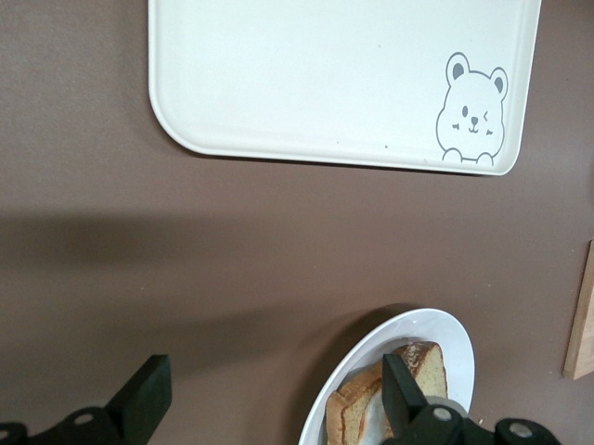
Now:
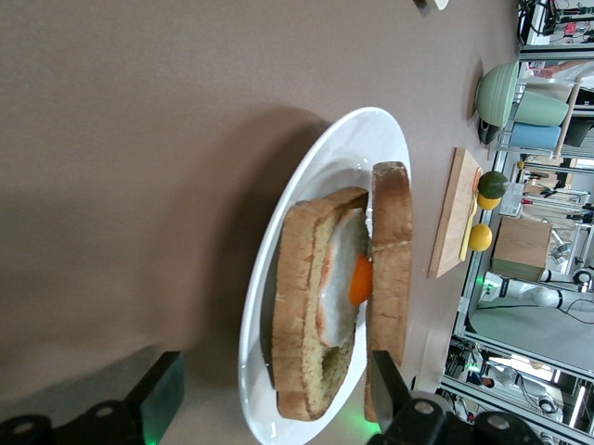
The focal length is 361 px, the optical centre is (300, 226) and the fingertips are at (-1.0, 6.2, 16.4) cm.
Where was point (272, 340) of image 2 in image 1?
out of view
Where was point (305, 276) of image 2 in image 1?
[340, 438]
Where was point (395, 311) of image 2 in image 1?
out of view
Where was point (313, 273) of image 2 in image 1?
[348, 434]
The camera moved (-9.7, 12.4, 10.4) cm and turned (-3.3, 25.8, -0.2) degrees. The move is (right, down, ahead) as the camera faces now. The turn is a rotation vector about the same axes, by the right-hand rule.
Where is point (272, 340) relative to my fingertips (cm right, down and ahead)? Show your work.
In image 1: out of view, so can't triangulate
Depth ≈ 17.3 cm
Right of the camera = (x - centre x) * depth / focal length = (272 - 300) * 17.3 / 361 = -1.3 cm
Down from the camera = (y - centre y) * depth / focal length = (340 - 226) * 17.3 / 361 = 5.5 cm
Offset = (right, down, depth) - fingertips = (-1.3, 5.5, 17.3) - (-1.0, 6.2, 16.4) = (-0.3, -0.7, 0.9) cm
Would closing now pinch that exact spot? maybe
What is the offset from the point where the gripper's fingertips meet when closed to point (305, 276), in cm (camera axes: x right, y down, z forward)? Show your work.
In image 1: (340, 438)
Lens distortion: small
Corrected for the turn = (340, 438) rotated by (3.3, -25.8, 0.2) degrees = (173, 421)
Disparity in y = 421 - 276 = 145 px
Pixels from centre = 421 - 226 = 195 px
Depth = (focal length * move down - pixels from centre * move ahead) / disparity = (361 * 12.4 - 195 * 10.4) / 145 = (4476.4 - 2028) / 145 = 2448.4 / 145 = 16.9 cm
Right of the camera = (x - centre x) * depth / focal length = (305 - 300) * 16.9 / 361 = 0.2 cm
Down from the camera = (y - centre y) * depth / focal length = (276 - 226) * 16.9 / 361 = 2.3 cm
Offset = (right, down, depth) - fingertips = (0.2, 2.3, 16.9) - (-1.0, 6.2, 16.4) = (1.2, -3.9, 0.5) cm
Would closing now pinch that exact spot? no
